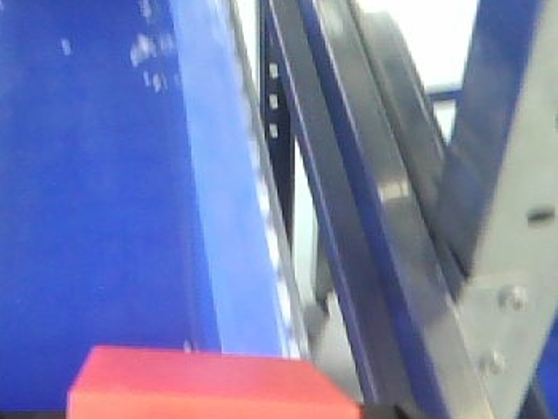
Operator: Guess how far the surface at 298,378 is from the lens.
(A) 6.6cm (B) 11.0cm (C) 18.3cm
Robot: B
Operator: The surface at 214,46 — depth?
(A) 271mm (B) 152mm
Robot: A
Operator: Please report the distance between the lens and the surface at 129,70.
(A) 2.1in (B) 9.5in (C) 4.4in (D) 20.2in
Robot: D
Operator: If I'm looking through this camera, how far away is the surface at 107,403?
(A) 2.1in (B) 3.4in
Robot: B
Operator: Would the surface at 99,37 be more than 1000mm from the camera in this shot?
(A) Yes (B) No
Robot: B
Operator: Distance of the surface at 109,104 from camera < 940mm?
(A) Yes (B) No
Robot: A
